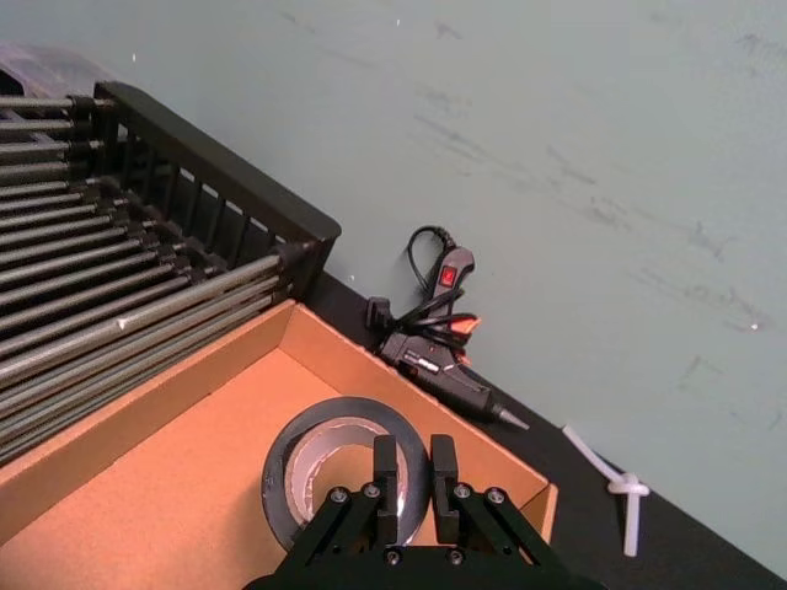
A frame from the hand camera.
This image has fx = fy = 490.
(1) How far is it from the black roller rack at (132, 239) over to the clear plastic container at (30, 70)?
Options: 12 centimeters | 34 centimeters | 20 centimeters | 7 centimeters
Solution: 20 centimeters
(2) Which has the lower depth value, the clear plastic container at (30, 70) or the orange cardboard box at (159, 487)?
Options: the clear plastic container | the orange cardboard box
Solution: the orange cardboard box
